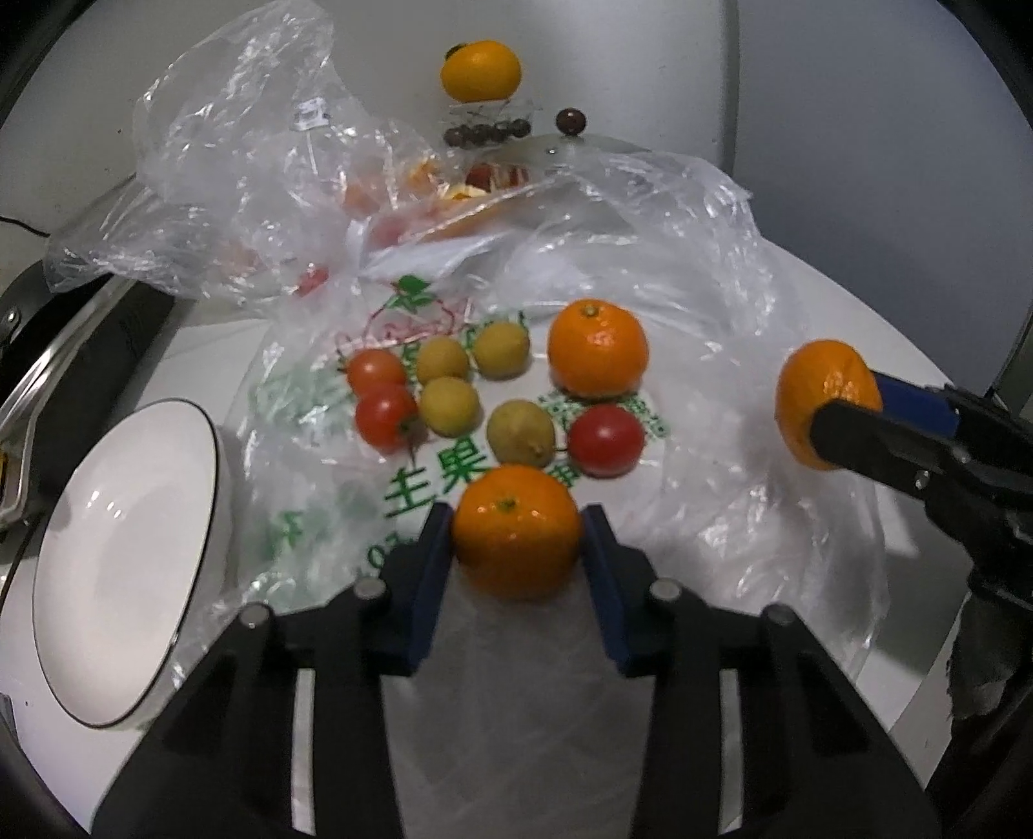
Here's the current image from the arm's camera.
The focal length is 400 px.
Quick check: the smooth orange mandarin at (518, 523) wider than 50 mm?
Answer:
No.
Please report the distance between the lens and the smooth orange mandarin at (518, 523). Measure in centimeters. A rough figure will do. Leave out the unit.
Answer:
10
